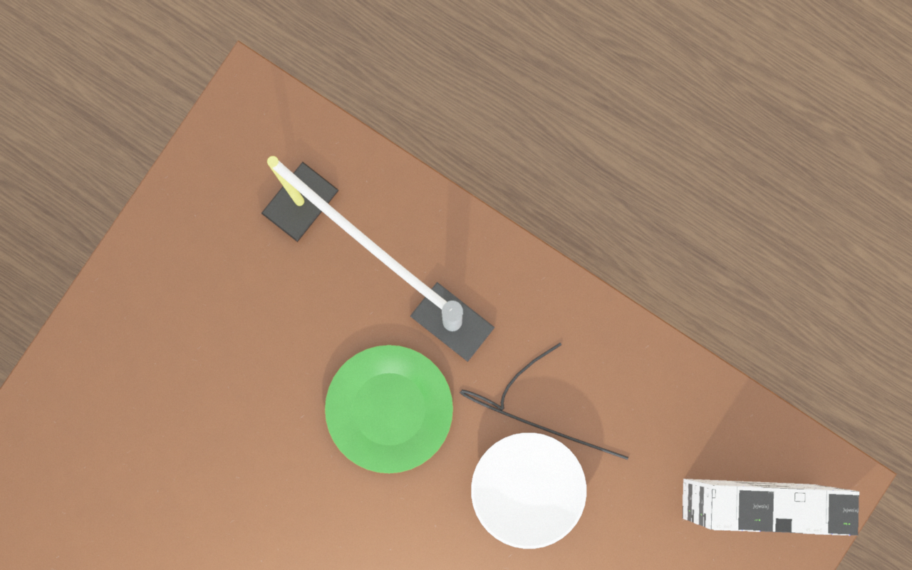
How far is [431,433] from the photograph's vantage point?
2.588 meters

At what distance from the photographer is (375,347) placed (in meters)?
2.592

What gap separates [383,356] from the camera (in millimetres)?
2595

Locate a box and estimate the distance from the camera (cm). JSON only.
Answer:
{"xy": [771, 506], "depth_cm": 230.1}

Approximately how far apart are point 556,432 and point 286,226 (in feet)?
1.629

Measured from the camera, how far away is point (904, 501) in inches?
137.63

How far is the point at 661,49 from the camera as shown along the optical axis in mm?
3568

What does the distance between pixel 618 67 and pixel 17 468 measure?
1540mm

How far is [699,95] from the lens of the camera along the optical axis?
3561mm

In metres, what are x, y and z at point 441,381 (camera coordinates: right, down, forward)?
(-0.021, 0.141, 2.589)

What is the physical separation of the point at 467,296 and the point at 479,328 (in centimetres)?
5.4

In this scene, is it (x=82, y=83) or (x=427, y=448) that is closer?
(x=427, y=448)

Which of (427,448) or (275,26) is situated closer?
(427,448)

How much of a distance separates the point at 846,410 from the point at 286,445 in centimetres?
136.9

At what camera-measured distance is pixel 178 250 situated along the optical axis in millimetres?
2620

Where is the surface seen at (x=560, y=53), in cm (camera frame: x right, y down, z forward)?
(21.0, -46.4, 356.7)

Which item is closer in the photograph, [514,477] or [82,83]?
[514,477]

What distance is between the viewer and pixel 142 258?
2.619 meters
